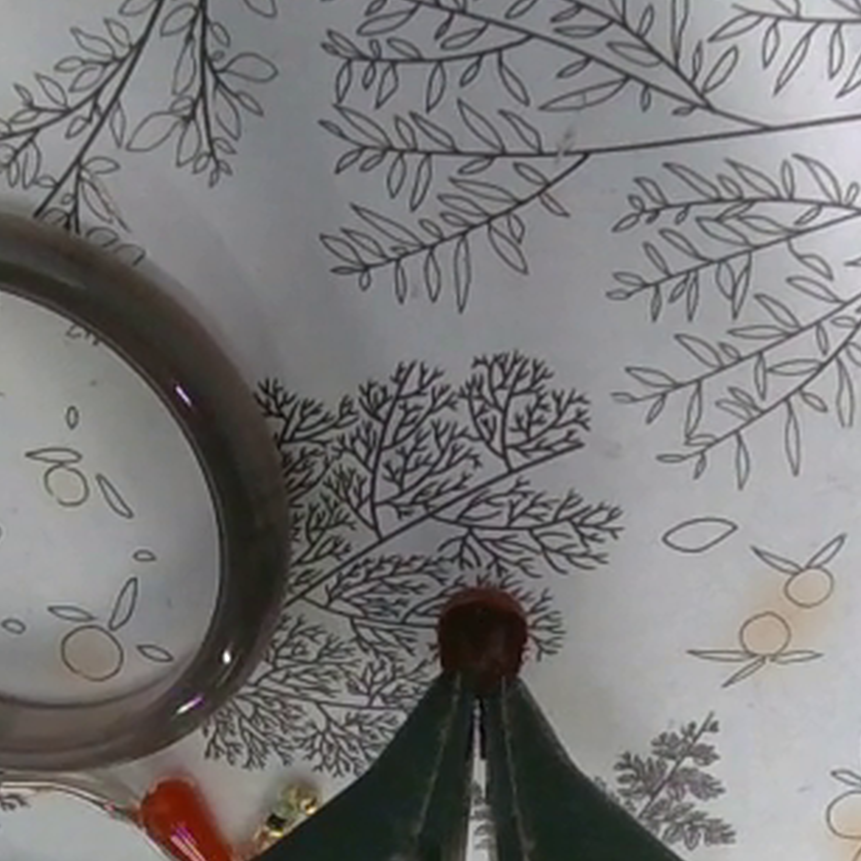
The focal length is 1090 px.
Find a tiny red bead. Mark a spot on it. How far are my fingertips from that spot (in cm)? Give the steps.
Where the fingertips would meet: pixel (464, 704), depth ≈ 14.9 cm
Tiny red bead: pixel (483, 621), depth ≈ 14.9 cm
Forward = object depth - fingertip depth = 14.9 - 14.9 = 0.0 cm
Right of the fingertips ≈ 0.3 cm
Down from the fingertips ≈ -1.1 cm
Distance = √(forward² + right² + down²) = √(0.0² + 0.3² + (-1.1)²) = 1.1 cm
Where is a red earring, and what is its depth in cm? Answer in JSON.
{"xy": [178, 828], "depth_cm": 16.2}
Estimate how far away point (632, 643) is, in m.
0.15
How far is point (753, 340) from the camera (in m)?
0.13
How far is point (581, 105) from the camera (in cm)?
12.5
